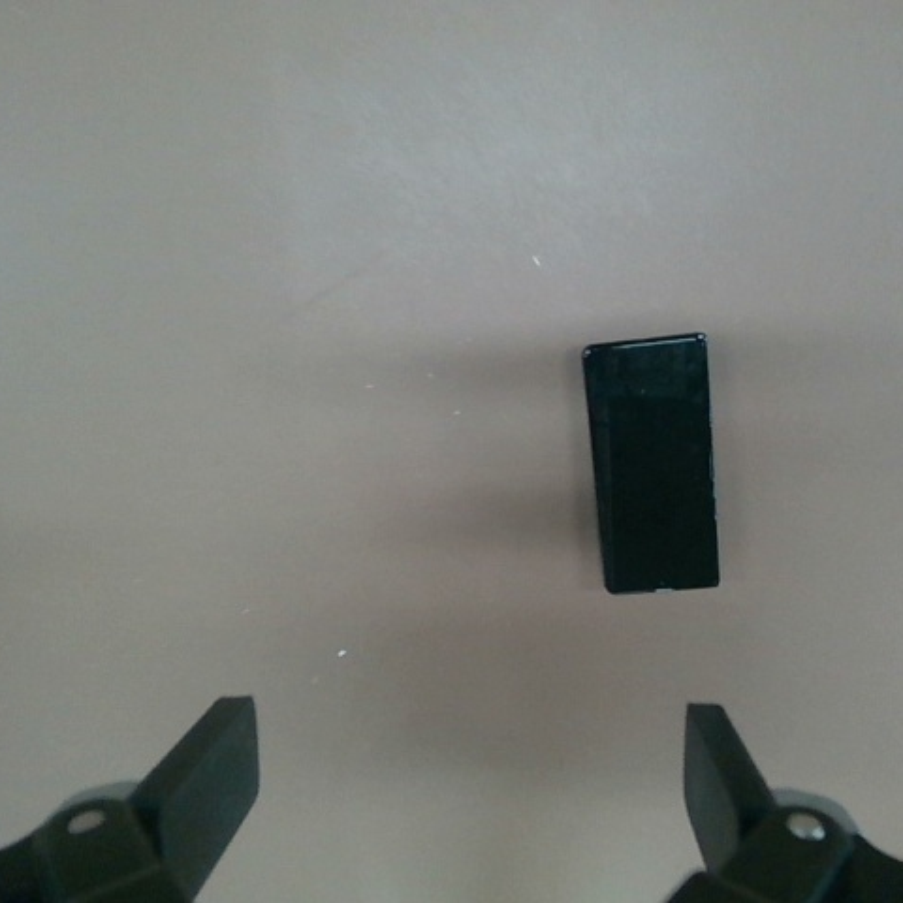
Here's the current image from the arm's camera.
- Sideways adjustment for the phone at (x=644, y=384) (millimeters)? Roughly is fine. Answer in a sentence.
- I'd say 81mm to the right.
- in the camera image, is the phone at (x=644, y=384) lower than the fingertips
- No.
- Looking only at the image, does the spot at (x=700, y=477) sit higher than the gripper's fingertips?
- Yes.
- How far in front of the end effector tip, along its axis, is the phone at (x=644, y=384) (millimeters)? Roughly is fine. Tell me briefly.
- Roughly 265mm.
